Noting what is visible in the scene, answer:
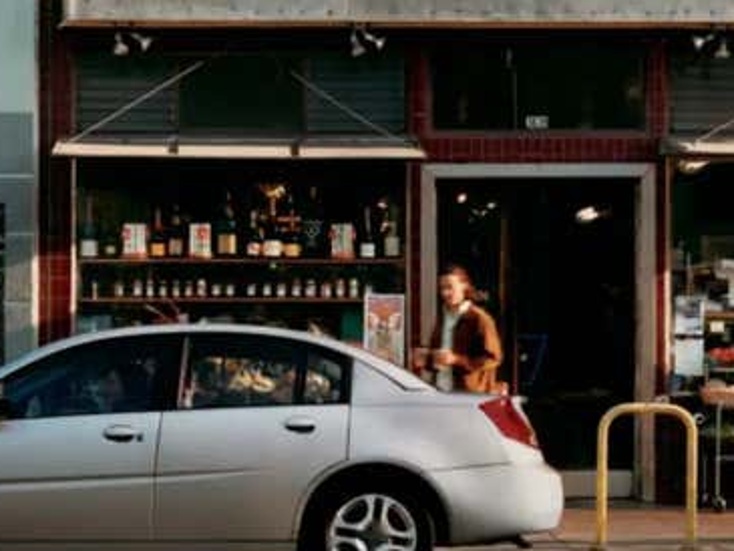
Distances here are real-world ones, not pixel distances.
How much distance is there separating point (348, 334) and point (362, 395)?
17.0 ft

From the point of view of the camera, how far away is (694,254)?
17.4 m

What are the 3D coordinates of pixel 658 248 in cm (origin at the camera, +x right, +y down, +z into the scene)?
(236, -22, 1720)

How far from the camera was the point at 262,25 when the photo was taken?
16489mm

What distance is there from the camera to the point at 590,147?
17105mm

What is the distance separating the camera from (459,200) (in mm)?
17305

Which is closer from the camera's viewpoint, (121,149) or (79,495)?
(79,495)

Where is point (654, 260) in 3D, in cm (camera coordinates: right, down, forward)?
(233, -12, 1720)

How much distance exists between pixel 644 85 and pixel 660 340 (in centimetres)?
208

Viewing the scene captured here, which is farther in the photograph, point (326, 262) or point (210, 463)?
point (326, 262)

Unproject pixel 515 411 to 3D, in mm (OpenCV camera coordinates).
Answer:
(864, 790, 12302)

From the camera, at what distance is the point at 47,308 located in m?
16.8

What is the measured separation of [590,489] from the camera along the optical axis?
17570 mm

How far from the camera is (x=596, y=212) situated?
17.5 metres

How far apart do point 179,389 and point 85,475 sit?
73cm

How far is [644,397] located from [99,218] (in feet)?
15.3

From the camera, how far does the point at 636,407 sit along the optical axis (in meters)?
14.2

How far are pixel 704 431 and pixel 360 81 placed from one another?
3.98 meters

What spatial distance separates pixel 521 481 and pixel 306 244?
5.49m

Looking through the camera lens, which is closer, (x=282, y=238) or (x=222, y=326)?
(x=222, y=326)

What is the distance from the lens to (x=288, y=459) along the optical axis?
11699 mm
